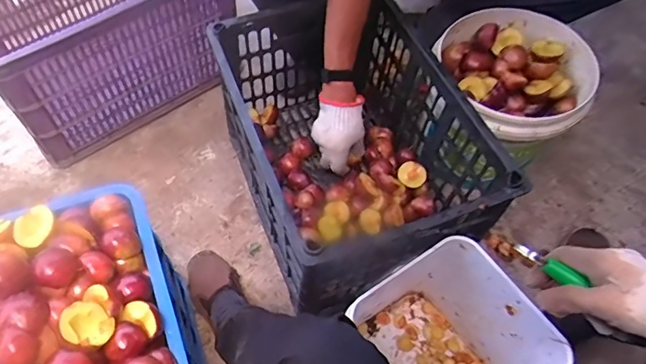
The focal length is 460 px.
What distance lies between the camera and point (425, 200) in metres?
0.920

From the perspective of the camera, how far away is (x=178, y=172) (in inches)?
39.58

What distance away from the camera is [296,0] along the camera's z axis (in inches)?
33.89

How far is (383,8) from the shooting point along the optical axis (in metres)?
0.891

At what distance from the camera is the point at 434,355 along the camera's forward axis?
820mm

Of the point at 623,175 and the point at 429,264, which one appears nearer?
the point at 429,264

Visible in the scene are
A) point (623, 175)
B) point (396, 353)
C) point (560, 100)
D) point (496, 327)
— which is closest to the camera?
point (496, 327)

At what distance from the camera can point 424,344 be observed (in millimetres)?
830

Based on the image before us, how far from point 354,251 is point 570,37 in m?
0.562

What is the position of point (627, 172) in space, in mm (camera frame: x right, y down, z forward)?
(674, -17, 1132)

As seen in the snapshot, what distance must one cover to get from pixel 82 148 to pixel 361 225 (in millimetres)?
631

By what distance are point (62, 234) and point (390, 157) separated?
0.649 metres

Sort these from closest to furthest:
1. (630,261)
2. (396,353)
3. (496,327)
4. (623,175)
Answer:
1. (630,261)
2. (496,327)
3. (396,353)
4. (623,175)

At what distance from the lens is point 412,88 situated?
0.919 metres

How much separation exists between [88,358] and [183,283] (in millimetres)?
422

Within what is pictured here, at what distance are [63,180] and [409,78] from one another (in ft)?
2.497

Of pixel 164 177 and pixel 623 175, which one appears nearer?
pixel 164 177

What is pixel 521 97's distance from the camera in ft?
2.942

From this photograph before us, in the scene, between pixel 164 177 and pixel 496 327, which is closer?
pixel 496 327

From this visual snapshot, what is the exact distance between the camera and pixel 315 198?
36.60 inches

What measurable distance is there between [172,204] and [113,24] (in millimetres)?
368

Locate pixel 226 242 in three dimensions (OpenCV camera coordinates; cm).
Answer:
(-19.7, 12.2, 91.6)

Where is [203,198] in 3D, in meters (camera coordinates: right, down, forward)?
(-0.259, 0.035, 0.972)
